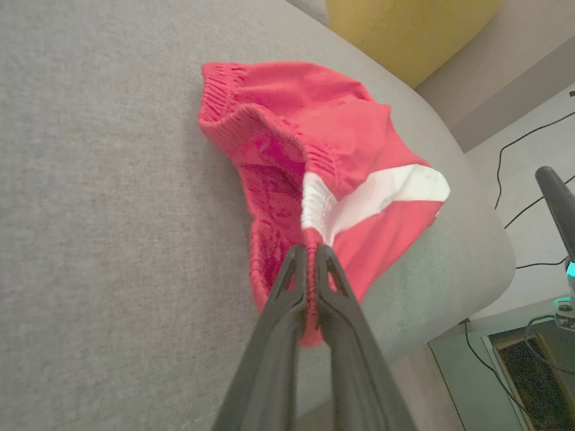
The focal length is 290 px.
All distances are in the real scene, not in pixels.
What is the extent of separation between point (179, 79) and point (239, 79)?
0.04m

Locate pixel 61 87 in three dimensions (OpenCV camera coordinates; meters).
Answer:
(-0.114, -0.065, 0.149)

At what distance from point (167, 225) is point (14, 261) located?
60 mm

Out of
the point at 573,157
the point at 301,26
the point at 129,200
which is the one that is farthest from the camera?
the point at 573,157

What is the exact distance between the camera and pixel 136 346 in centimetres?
13.6

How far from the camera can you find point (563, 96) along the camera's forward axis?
0.74 m

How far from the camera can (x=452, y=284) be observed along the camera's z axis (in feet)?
1.09

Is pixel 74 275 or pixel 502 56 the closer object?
pixel 74 275

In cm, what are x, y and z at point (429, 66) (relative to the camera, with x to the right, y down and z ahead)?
(37.2, -39.2, 72.9)

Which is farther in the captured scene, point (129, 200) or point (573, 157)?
point (573, 157)

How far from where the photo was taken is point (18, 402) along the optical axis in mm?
110

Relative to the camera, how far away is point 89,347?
0.13 metres

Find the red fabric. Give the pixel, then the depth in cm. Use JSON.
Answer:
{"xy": [310, 120], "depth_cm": 18.6}

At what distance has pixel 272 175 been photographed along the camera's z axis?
171 mm

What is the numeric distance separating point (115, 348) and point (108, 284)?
0.092 ft

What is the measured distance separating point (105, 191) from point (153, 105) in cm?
6.3

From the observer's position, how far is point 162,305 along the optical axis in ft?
0.48

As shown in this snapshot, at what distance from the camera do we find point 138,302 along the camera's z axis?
0.14 meters
